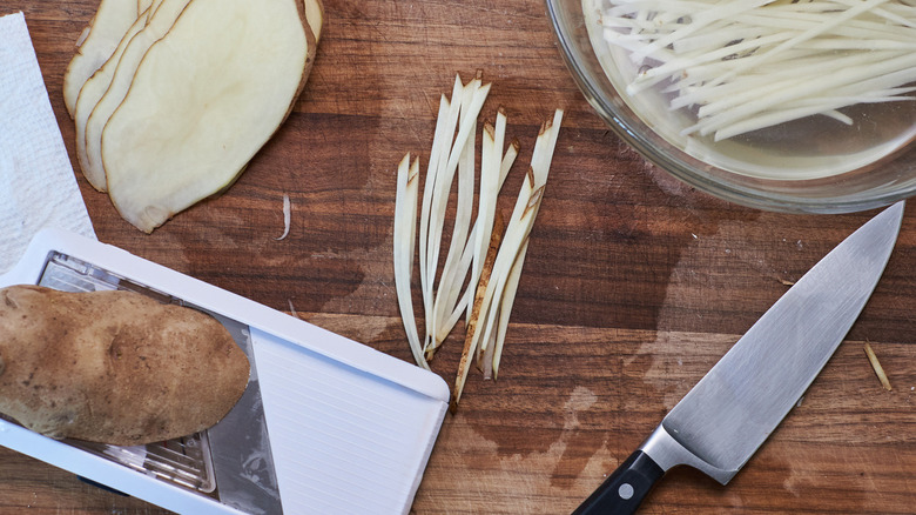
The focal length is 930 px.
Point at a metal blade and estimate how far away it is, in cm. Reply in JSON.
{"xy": [781, 350], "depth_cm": 52.7}
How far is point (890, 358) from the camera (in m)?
0.540
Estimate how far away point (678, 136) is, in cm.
50.9
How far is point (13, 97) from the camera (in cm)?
54.7
